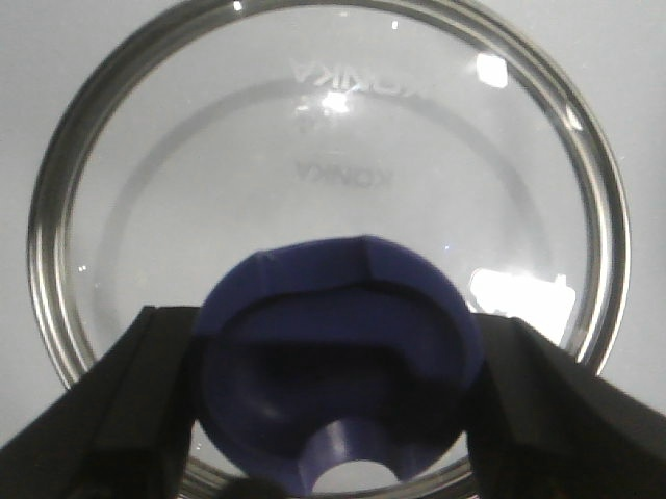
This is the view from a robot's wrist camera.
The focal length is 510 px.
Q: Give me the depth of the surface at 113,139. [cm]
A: 17.9
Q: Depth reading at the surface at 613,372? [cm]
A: 19.8
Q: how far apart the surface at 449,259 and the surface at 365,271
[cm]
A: 11.9
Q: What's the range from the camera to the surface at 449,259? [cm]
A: 19.9
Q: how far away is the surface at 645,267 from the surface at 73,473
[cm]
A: 19.2
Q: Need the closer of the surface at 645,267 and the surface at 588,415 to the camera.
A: surface at 588,415
